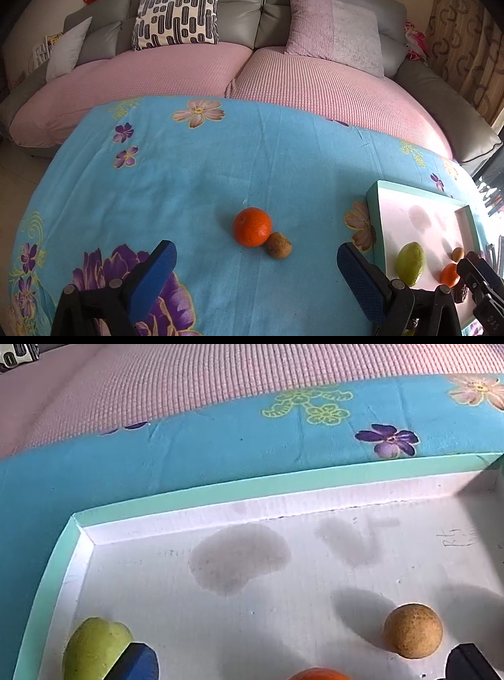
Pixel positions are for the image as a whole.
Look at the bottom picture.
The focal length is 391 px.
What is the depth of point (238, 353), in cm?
43.2
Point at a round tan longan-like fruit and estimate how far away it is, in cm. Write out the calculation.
Location: (414, 630)
Edges: (413, 602), (413, 659)
Size in pixels = 659 - 602 = 57 px
Actual size ≈ 2.6 cm
Depth = focal length · actual size / size in pixels = 391 · 2.6 / 57 = 17.8 cm
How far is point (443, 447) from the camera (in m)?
0.28
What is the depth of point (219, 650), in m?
0.19
